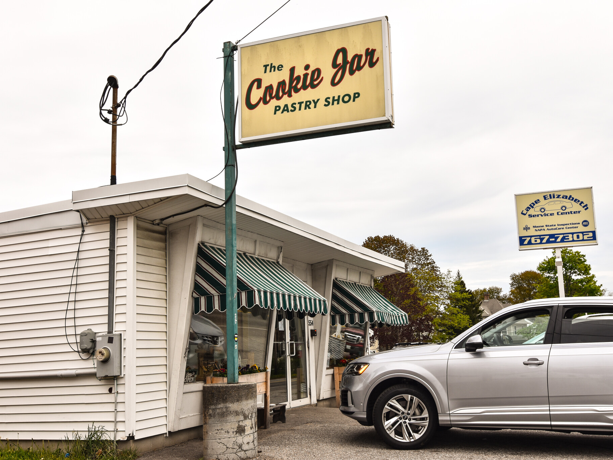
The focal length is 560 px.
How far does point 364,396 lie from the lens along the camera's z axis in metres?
7.16

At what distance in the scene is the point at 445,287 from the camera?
49.8m

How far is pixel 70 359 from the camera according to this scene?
7628 mm

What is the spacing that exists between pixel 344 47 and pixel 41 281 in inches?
213

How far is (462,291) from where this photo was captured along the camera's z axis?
52854 mm

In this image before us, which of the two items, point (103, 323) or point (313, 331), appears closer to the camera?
point (103, 323)

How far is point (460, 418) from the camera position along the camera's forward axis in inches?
260

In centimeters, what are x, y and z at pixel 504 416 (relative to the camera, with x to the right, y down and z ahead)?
(230, 217, 643)

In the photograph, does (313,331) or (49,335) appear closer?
(49,335)

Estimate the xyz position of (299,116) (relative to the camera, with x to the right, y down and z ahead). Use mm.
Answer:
(-89, -1461, 7198)

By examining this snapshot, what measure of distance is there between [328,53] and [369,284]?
10015mm

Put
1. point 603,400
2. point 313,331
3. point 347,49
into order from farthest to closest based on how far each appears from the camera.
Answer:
point 313,331, point 347,49, point 603,400

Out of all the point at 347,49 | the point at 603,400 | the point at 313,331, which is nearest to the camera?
the point at 603,400

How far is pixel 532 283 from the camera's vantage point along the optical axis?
237 feet

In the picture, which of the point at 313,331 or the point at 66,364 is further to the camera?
the point at 313,331

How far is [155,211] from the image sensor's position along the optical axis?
762cm

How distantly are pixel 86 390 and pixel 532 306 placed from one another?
582 cm

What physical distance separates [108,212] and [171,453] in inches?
129

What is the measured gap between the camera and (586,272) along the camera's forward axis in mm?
48732

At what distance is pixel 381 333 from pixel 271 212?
34.5 meters

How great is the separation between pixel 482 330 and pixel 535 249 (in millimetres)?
11519

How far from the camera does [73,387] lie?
24.7 feet

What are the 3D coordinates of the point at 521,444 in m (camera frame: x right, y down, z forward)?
(2.74, 2.73, 7.04)
